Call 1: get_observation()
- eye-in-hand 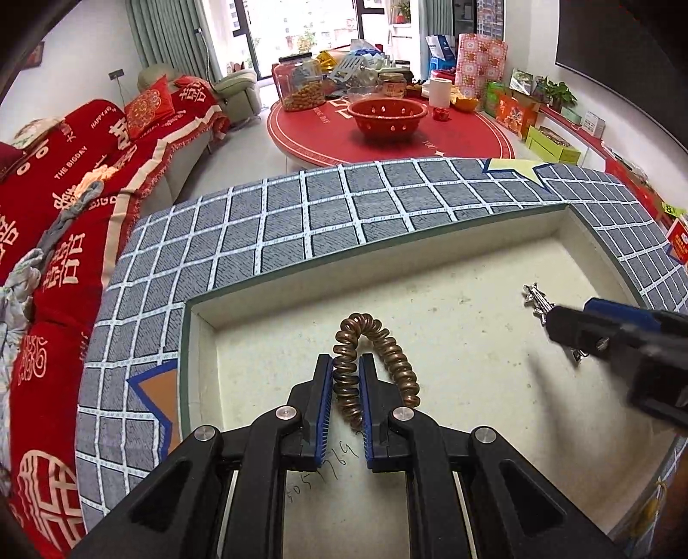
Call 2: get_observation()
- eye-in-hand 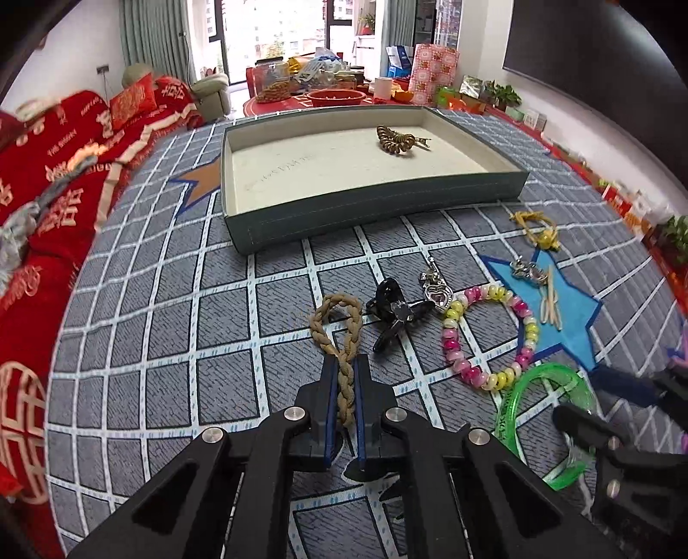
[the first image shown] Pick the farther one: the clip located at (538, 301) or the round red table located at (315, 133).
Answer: The round red table.
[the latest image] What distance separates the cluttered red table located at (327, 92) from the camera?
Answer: 70.0 cm.
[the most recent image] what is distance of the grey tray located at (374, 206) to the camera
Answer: 18.3 cm.
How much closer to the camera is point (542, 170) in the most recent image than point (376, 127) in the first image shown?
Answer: 17.5 cm.
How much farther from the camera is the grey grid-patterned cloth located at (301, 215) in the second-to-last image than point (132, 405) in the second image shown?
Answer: 10.9 cm.
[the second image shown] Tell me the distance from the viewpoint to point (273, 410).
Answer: 11.6 cm.
